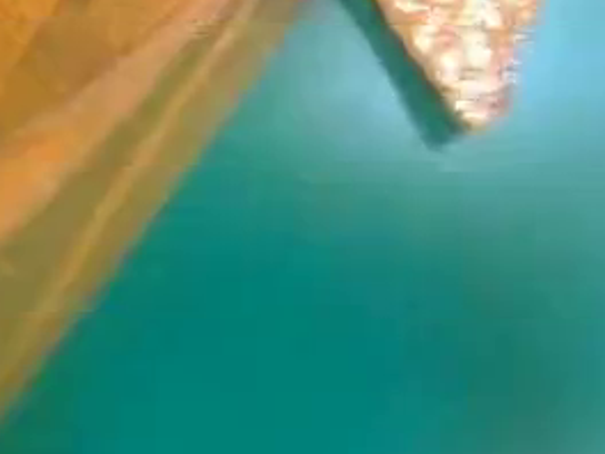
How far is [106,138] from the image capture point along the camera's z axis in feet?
0.90

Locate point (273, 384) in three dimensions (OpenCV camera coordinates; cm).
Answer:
(-1.0, 4.8, 31.9)

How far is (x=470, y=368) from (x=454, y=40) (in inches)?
5.45

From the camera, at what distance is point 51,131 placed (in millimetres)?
259

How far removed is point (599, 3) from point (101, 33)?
406mm

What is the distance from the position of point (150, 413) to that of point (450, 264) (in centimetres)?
17.9

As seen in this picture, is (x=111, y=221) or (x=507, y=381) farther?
(x=507, y=381)

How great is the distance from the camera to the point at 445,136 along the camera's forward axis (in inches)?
17.03

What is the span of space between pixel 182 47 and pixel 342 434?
0.14 metres

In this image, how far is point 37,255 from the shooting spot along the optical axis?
25.2cm

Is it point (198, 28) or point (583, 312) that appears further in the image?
point (583, 312)

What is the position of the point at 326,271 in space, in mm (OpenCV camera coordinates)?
(7, 15, 351)

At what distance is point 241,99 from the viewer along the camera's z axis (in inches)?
12.95

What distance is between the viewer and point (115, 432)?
0.27 m

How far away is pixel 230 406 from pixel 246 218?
0.195 ft

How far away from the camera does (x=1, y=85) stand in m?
0.24

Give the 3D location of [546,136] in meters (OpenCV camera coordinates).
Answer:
(0.119, -0.047, 0.512)

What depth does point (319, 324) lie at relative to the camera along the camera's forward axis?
34.4 cm

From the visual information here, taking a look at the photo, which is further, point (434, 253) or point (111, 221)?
point (434, 253)

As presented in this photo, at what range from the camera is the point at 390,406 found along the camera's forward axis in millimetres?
367

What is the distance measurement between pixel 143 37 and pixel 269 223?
0.08m
